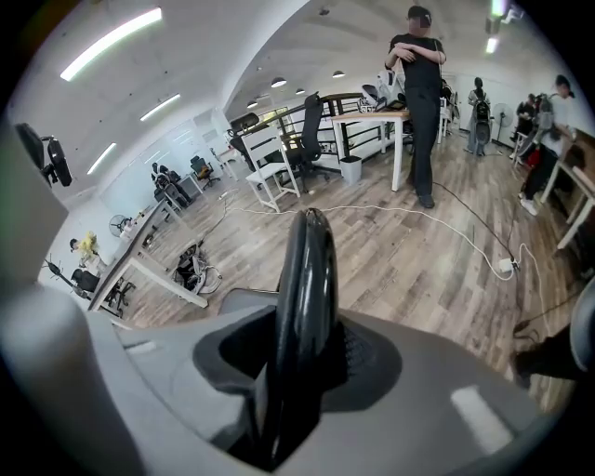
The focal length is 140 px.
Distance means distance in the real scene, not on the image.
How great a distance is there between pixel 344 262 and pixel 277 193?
4.585ft

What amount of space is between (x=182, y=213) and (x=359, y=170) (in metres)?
4.94

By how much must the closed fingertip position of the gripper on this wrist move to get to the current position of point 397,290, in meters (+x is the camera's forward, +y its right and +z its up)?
(0.568, 0.570, -0.251)

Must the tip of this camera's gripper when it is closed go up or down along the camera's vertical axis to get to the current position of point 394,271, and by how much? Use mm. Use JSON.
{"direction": "down", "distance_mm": 158}

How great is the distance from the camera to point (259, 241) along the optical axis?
4.537 feet

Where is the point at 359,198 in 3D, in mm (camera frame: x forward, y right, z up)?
(1305, 602, 390)

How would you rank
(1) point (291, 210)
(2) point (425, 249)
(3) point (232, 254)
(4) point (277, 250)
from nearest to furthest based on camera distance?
(2) point (425, 249) → (4) point (277, 250) → (3) point (232, 254) → (1) point (291, 210)

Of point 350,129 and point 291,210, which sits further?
point 350,129

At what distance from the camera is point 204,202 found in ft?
10.99

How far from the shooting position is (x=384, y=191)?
4.107 feet

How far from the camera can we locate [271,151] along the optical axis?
1292 millimetres

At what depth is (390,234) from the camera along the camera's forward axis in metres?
0.92

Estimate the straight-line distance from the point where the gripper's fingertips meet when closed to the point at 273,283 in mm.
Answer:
954

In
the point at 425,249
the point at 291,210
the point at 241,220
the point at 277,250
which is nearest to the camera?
the point at 425,249

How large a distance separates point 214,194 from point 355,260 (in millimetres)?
3907

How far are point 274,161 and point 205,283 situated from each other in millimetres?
1653

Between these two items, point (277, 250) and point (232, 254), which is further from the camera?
point (232, 254)

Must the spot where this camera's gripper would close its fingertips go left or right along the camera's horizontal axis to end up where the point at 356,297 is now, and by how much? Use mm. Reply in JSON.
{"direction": "right", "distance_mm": 340}

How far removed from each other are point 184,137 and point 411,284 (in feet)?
20.38

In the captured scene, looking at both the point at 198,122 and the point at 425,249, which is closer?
the point at 425,249

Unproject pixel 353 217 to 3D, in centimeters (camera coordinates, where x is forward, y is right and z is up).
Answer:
(116.2, 47.6, 17.8)

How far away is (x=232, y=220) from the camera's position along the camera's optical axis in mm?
1906

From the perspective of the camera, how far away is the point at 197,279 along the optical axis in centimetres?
122.0

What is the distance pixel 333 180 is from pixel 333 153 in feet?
1.26

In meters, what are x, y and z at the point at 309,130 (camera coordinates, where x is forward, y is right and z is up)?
(1.463, 0.124, 1.308)

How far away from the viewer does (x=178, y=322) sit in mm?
995

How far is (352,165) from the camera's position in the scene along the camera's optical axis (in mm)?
1455
